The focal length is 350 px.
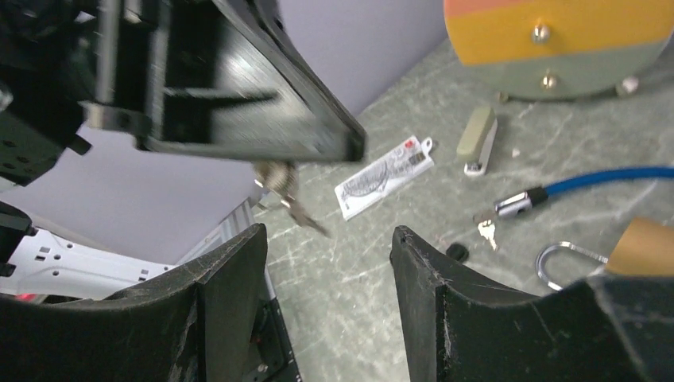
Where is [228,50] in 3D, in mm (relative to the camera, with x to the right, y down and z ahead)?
(-47, -56, 139)

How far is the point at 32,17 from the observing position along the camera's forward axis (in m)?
0.162

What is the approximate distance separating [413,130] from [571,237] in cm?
31.2

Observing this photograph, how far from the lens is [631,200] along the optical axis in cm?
37.9

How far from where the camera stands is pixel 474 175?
0.503 m

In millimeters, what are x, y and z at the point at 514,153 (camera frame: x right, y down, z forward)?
(243, -51, 487)

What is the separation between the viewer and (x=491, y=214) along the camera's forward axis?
1.503 ft

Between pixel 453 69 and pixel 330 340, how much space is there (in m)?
0.521

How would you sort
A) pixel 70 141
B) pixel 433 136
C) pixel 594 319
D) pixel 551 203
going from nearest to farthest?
pixel 594 319 < pixel 70 141 < pixel 551 203 < pixel 433 136

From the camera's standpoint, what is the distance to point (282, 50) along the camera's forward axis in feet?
0.448

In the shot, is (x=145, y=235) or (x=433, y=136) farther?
(x=145, y=235)

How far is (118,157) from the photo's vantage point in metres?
0.627

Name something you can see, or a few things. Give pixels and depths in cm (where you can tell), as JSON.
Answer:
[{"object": "small metal key", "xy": [288, 195]}, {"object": "beige stapler", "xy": [477, 139], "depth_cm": 47.3}, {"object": "white card", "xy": [384, 175], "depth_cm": 59.9}, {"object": "silver shackle", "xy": [560, 263], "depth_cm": 38.4}, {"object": "loose key", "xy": [486, 231], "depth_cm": 44.9}]

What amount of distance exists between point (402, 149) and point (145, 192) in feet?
1.685

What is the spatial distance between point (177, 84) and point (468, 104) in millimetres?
534

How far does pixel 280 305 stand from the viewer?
1.881 ft

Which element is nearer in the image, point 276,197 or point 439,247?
point 439,247

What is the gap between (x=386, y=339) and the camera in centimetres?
44.6
